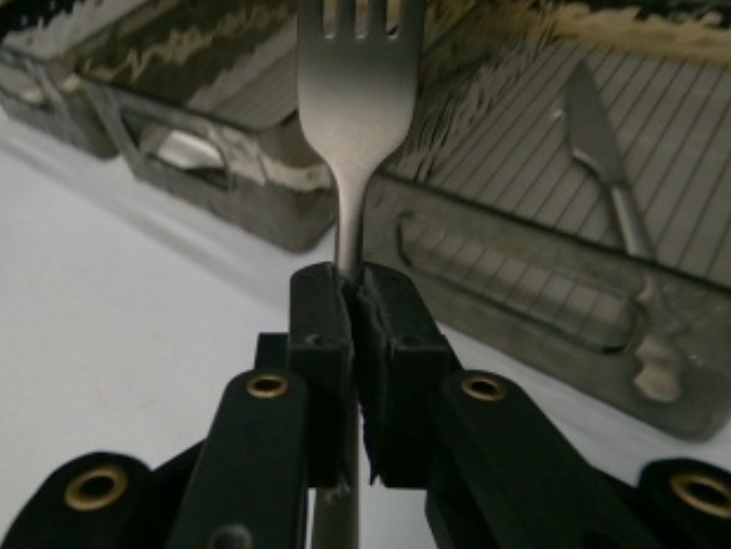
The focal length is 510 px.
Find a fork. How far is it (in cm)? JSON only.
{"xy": [359, 60], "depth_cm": 8.7}
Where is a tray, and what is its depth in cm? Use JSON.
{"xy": [494, 222], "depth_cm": 15.5}
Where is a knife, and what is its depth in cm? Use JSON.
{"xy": [595, 149], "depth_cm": 26.5}
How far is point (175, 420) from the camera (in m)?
0.217
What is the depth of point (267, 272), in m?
0.259
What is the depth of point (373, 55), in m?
0.087
